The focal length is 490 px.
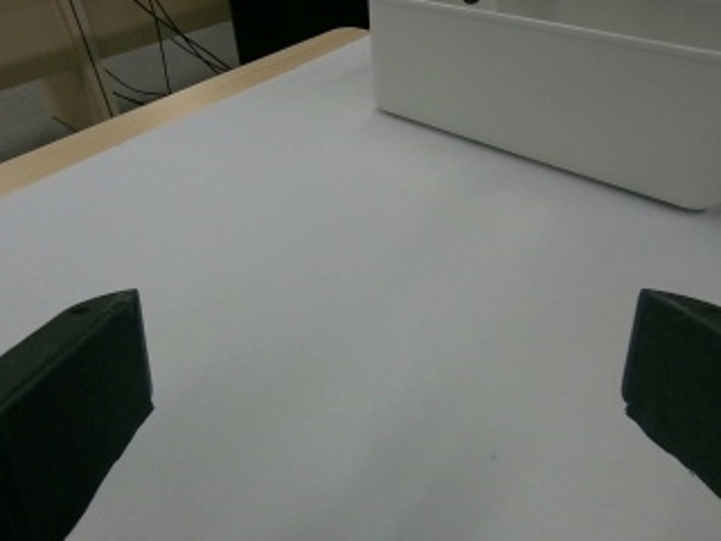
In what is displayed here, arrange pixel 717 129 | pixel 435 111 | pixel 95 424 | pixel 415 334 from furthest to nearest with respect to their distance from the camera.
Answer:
pixel 435 111
pixel 717 129
pixel 415 334
pixel 95 424

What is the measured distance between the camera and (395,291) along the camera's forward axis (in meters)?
0.267

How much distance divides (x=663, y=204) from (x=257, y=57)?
1.373 metres

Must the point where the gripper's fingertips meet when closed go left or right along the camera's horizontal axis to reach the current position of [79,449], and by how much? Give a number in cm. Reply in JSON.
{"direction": "left", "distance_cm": 4.5}

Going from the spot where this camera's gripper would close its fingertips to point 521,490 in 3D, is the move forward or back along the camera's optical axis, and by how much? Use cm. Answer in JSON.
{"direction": "forward", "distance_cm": 7.4}

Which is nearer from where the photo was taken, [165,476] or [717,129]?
[165,476]

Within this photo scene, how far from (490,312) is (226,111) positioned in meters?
0.308

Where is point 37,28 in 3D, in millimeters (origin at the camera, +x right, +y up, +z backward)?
(-919, 688, -1352)

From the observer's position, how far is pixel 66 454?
6.3 centimetres

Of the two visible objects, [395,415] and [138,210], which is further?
[138,210]

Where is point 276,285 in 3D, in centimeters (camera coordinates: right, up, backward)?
(-4.7, -0.8, -27.0)

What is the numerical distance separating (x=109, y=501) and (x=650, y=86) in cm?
34.3

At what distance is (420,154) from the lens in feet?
1.243

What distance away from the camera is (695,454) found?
0.264 feet

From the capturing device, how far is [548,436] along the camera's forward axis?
0.205 meters

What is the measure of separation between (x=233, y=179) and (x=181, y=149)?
66mm

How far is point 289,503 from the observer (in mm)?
183

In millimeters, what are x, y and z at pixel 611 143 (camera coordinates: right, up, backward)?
(161, 82, -317)

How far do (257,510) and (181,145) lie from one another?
0.302 meters

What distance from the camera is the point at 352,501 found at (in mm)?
184

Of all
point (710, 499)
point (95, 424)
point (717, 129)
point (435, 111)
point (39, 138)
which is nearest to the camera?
point (95, 424)

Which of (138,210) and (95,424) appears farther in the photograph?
(138,210)

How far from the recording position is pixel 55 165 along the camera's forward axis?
0.402 m

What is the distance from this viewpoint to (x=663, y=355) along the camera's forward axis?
0.281 feet

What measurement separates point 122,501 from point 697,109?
0.346 m

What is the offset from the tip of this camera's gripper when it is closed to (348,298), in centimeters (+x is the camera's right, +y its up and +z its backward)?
(-1.3, -0.8, -15.0)

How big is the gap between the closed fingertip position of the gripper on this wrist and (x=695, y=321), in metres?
0.058
